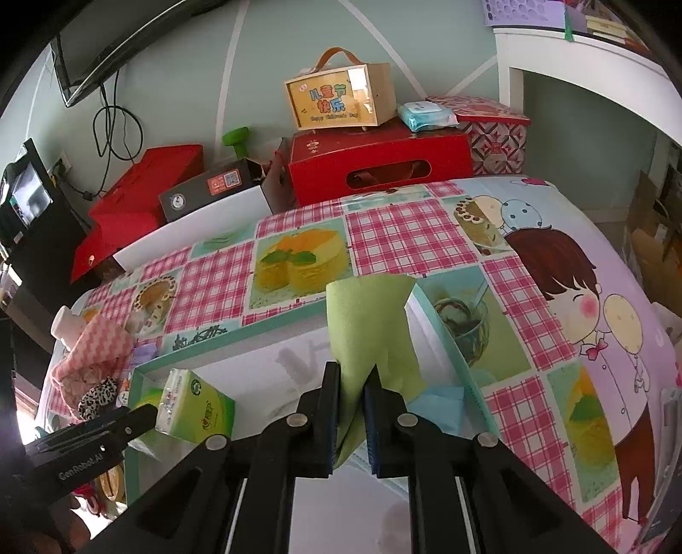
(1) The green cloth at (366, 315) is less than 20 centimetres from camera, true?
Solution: Yes.
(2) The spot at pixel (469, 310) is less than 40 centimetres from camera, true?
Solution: Yes.
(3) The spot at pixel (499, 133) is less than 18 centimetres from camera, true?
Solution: No.
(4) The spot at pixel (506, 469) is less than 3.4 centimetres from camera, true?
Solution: No.
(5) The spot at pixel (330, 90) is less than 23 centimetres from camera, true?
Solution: No.
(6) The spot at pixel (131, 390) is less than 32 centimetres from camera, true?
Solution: Yes.
